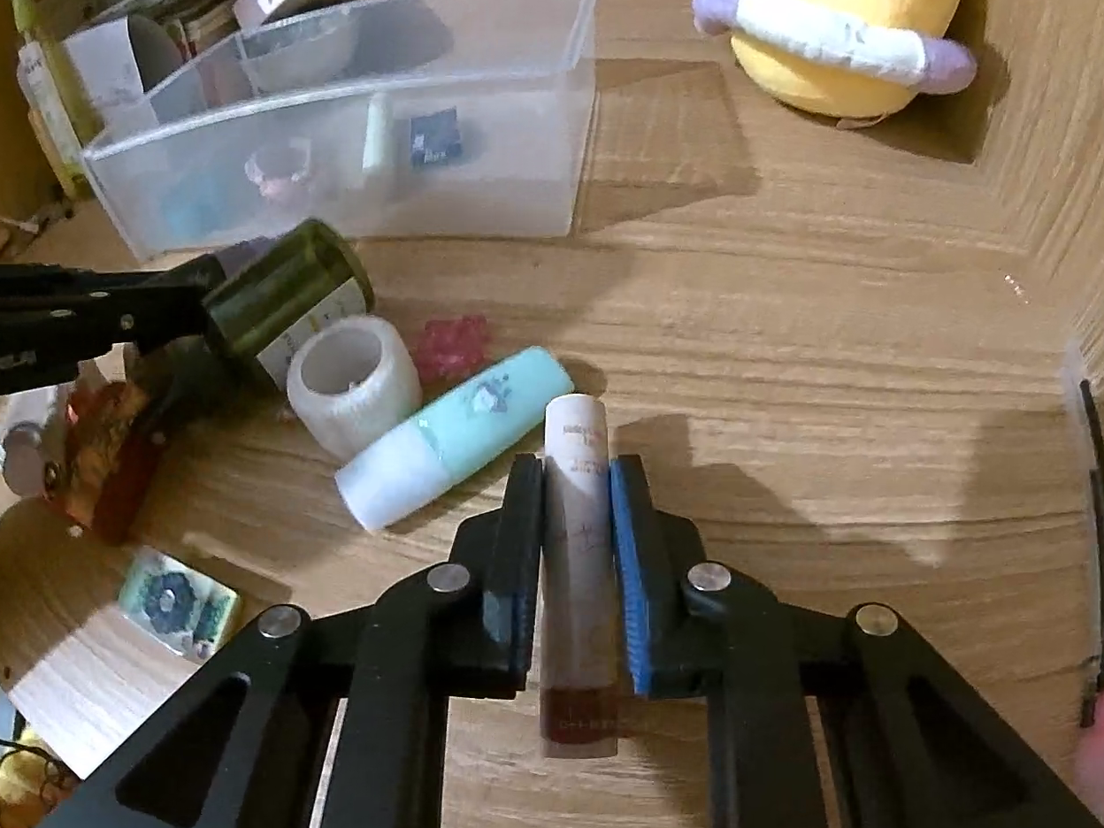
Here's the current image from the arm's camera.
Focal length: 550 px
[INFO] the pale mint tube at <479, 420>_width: 2 cm
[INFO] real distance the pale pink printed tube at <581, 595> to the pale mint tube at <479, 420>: 6 cm
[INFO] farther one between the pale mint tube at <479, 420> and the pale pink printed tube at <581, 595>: the pale mint tube
